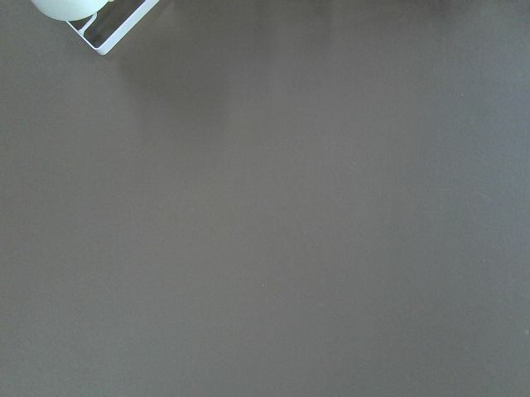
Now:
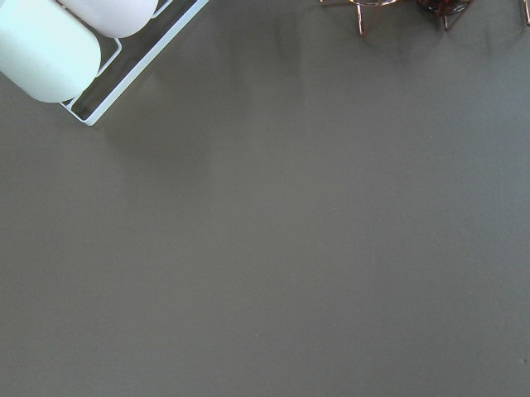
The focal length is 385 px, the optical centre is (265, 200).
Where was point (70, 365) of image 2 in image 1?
[73, 299]
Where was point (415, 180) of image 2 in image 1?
[441, 140]
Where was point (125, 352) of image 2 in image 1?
[129, 291]
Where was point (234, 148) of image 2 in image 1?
[254, 91]
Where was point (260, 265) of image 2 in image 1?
[271, 215]
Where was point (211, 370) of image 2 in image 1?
[214, 315]
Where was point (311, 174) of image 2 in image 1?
[333, 124]
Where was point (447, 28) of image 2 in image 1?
out of view
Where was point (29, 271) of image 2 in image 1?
[34, 203]
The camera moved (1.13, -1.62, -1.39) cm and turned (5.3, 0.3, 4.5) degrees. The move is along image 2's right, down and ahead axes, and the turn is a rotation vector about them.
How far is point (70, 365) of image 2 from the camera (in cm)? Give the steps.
Same point in image 1: (73, 299)
Lens distortion: small
Without the rotation = (73, 299) rotated by (-5.3, -0.3, -4.5) degrees = (75, 354)
Parallax in y = 354 - 365 = -11 px
Pixels from centre = 354 - 200 = 154 px
Depth = (focal length * move down - pixels from centre * move ahead) / parallax = (385 * (-1.62) - 154 * (-1.39)) / (-11) = (-623.7 - (-214.06)) / (-11) = -409.64 / (-11) = 37.2 cm
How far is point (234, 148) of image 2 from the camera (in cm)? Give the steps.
Same point in image 1: (254, 91)
Lens distortion: small
Without the rotation = (254, 91) rotated by (-5.3, -0.3, -4.5) degrees = (245, 130)
Parallax in y = 130 - 148 = -18 px
Pixels from centre = 130 - 200 = -70 px
Depth = (focal length * move down - pixels from centre * move ahead) / parallax = (385 * (-1.62) - (-70) * (-1.39)) / (-18) = (-623.7 - 97.3) / (-18) = -721 / (-18) = 40.1 cm
